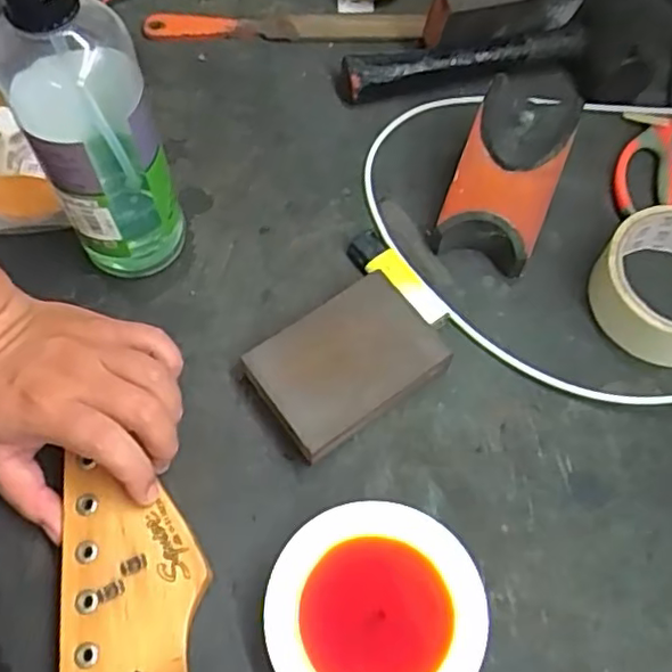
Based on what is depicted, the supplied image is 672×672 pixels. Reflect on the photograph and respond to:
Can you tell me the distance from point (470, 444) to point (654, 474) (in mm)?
103

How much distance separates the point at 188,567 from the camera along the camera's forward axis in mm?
351

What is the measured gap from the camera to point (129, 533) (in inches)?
14.04

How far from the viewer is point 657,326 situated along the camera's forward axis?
395 mm

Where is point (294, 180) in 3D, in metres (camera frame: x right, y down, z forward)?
(-0.028, -0.105, 0.475)

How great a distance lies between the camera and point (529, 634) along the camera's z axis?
35.7cm

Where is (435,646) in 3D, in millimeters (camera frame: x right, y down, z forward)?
(49, 152, 342)

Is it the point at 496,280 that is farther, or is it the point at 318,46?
the point at 318,46

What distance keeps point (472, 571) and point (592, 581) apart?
0.237 feet

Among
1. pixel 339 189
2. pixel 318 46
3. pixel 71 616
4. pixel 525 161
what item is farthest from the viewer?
pixel 318 46

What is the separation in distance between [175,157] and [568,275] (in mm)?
273

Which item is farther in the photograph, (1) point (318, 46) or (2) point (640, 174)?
(1) point (318, 46)

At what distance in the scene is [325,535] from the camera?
354 millimetres

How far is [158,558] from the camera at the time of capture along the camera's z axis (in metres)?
0.351

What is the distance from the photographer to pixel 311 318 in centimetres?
40.3

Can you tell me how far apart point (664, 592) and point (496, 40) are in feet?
1.218

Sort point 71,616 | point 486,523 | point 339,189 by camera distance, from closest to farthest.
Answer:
1. point 71,616
2. point 486,523
3. point 339,189

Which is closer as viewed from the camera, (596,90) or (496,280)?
(496,280)

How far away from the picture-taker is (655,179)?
0.473 m

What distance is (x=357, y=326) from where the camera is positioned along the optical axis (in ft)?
1.315

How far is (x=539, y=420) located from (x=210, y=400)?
7.57 inches

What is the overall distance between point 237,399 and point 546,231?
228 millimetres

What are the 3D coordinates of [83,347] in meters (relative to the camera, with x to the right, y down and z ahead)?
(-0.134, 0.006, 0.372)
